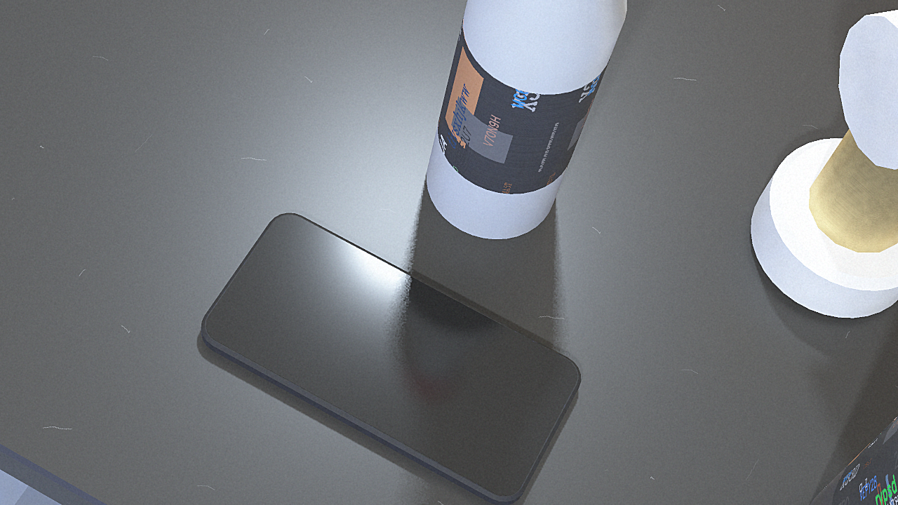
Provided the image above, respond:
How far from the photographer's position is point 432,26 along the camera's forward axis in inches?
29.08

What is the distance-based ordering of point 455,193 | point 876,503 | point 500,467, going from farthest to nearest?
point 455,193, point 500,467, point 876,503

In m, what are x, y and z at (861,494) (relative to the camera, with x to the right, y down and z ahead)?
(0.154, 0.090, 0.571)

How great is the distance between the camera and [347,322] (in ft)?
2.125

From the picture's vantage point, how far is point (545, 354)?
2.143ft

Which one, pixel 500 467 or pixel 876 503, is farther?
pixel 500 467

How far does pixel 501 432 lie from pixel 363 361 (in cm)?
6.5

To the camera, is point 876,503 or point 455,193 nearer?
point 876,503

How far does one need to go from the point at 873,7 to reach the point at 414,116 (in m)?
0.251

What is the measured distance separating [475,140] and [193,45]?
0.165 meters

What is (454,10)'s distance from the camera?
2.445ft

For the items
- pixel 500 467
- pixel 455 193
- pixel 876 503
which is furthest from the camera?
pixel 455 193

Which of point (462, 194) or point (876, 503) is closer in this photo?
point (876, 503)

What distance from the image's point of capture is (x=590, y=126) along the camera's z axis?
0.723m

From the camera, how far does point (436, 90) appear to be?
721 millimetres

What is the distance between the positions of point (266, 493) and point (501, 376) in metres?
0.109

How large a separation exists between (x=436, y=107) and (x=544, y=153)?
104 mm

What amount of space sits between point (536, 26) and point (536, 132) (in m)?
0.063

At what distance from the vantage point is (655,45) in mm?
752

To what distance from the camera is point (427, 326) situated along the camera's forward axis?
2.139 ft

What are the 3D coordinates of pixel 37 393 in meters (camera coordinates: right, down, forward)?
(-0.167, 0.057, 0.622)

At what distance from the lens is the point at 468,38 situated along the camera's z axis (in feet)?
1.933

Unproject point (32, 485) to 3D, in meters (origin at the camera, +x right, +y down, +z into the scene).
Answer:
(-0.171, 0.096, 0.629)
